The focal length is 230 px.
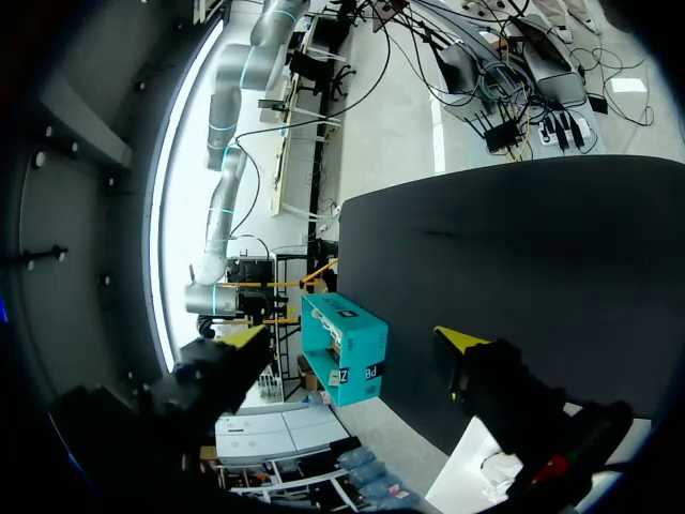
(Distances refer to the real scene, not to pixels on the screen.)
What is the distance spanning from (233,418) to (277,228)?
298.0cm

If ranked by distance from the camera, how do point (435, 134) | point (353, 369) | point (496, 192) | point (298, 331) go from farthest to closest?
point (298, 331) → point (435, 134) → point (353, 369) → point (496, 192)

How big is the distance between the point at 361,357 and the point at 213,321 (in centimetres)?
241.0

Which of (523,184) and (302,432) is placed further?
(302,432)

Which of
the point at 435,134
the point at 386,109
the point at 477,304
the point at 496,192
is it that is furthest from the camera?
the point at 386,109

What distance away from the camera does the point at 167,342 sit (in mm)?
2319

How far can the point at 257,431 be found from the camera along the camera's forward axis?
2175 millimetres

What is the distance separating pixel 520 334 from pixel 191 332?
3713 millimetres

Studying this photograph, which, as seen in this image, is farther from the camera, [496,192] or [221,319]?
[221,319]

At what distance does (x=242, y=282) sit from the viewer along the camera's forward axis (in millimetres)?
2686

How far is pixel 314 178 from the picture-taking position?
3.490m

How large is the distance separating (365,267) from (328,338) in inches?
17.53

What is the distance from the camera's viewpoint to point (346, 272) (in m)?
0.909

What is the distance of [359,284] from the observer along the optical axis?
2.678 ft

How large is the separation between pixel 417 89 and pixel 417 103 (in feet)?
0.501

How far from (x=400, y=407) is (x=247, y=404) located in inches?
127.98

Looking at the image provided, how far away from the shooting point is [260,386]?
2953 mm

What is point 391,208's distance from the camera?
0.651 metres

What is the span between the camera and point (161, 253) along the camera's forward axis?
94.09 inches

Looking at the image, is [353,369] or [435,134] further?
[435,134]

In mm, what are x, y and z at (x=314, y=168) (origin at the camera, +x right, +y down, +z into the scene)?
(-547, -1354, 3475)

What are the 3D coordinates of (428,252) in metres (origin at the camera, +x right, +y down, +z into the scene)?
(0.193, 0.001, 0.515)

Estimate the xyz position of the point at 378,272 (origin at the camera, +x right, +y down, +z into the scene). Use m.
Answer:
(0.097, 0.065, 0.705)
